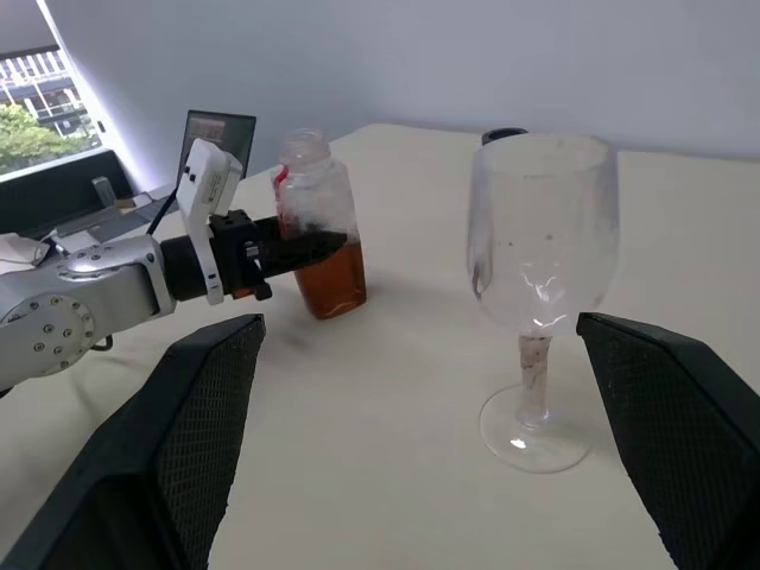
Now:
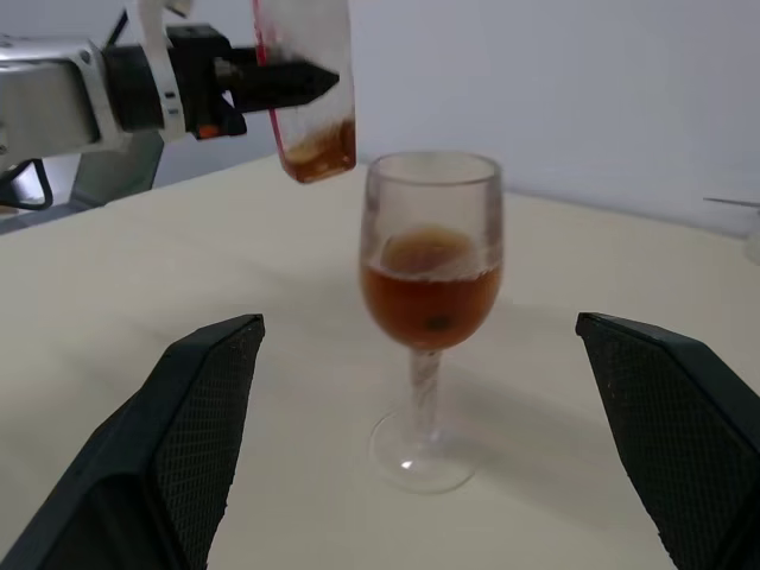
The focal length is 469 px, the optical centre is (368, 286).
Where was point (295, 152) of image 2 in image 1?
moved
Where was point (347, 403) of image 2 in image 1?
[455, 383]
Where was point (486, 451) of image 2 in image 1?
[599, 432]
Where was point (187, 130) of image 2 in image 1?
moved
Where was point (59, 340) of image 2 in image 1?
[194, 328]
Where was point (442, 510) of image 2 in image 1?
[557, 488]
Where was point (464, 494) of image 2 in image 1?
[579, 474]
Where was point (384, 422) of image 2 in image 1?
[493, 402]
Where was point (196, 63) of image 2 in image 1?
moved
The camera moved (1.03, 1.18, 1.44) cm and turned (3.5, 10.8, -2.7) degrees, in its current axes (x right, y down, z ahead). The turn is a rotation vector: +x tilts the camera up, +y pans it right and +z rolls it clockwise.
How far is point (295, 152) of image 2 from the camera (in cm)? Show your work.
In image 1: it moved, so can't triangulate
Estimated depth ≈ 31.9 cm
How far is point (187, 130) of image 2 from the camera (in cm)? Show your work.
In image 1: it moved, so can't triangulate
Estimated depth ≈ 26.7 cm
